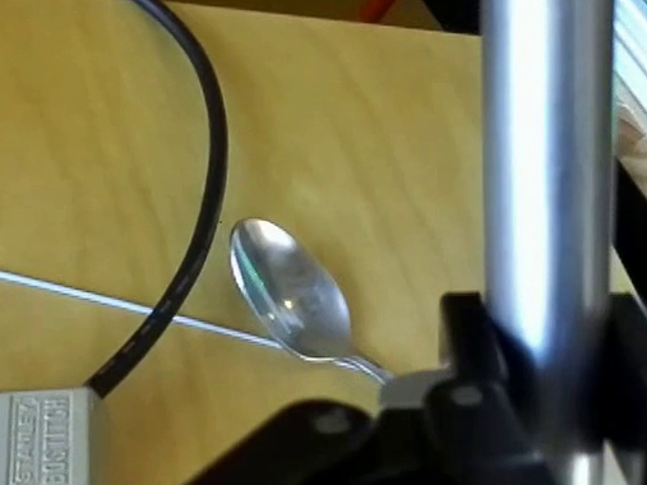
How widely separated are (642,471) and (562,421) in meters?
0.016

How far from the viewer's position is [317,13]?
5.308 feet

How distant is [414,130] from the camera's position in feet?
1.508

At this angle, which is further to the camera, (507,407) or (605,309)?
(605,309)

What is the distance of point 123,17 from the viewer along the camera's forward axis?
41.4 centimetres

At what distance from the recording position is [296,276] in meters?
0.357

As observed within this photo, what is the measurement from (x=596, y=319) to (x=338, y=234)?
10.19 inches

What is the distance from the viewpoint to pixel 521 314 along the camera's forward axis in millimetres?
147

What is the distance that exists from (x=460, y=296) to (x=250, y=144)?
0.841 ft

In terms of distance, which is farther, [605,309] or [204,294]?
[204,294]

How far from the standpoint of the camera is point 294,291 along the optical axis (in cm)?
35.4

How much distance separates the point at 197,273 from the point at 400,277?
10.4 centimetres

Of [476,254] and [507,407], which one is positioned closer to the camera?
[507,407]

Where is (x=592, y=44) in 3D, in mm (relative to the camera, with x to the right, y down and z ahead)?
(39, -28, 132)

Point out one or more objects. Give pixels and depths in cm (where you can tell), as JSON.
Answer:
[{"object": "black cable", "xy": [212, 135]}, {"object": "spoon", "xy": [292, 295], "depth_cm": 35.3}]

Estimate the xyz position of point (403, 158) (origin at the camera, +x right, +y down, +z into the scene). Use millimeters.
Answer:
(39, -40, 446)

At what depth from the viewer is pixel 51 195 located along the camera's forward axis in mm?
352

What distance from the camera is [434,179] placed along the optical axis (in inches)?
17.61
